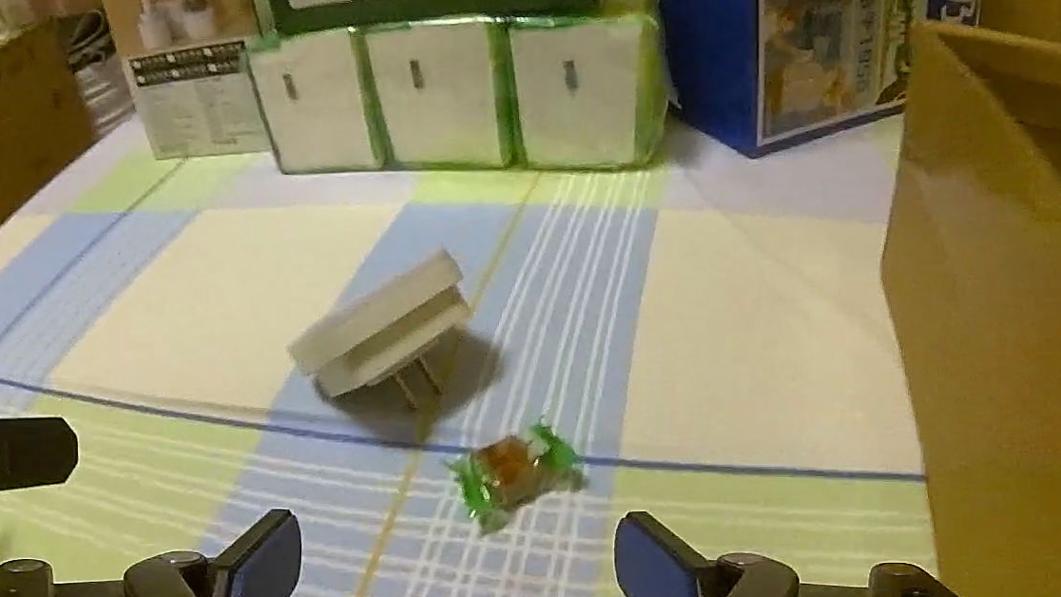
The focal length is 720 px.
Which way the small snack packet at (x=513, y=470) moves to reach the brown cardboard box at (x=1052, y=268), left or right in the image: right.
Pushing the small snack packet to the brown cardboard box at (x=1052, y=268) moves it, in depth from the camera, closer
